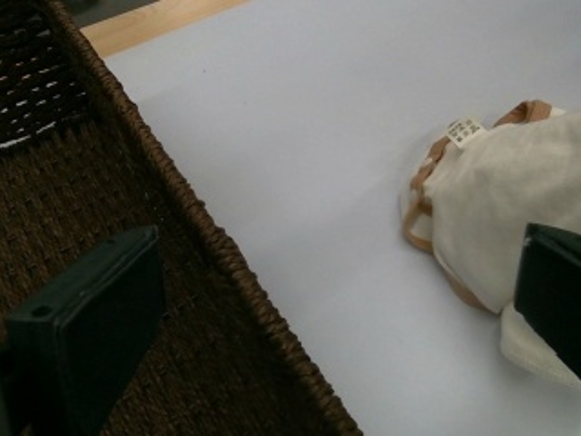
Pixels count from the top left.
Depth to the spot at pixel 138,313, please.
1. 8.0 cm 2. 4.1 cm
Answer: 1. 8.0 cm
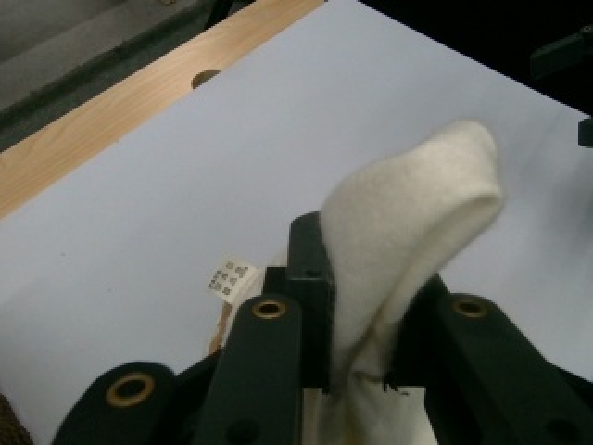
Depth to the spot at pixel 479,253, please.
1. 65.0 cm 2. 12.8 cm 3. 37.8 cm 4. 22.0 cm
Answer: 3. 37.8 cm
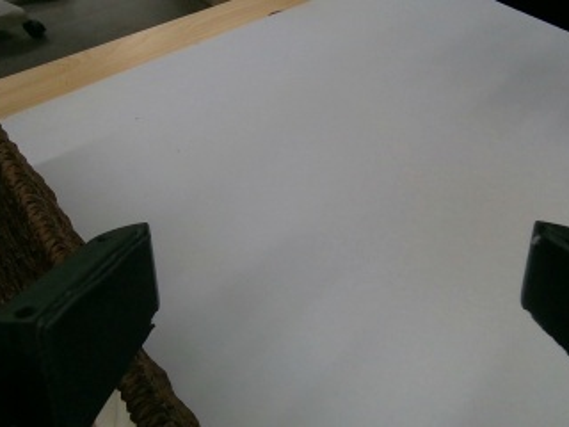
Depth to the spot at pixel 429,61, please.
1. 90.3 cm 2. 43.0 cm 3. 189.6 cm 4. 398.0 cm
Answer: 2. 43.0 cm
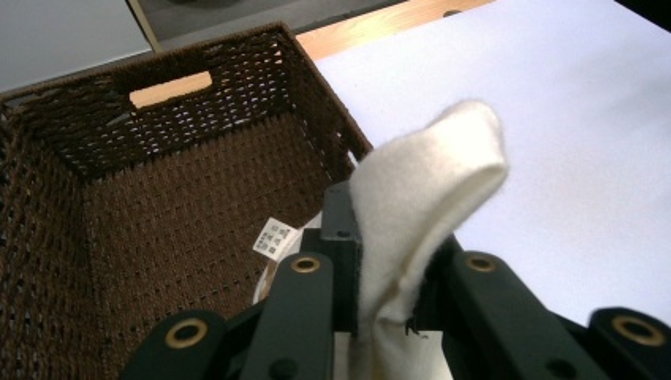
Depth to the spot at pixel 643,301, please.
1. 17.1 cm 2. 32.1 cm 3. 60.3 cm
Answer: 2. 32.1 cm
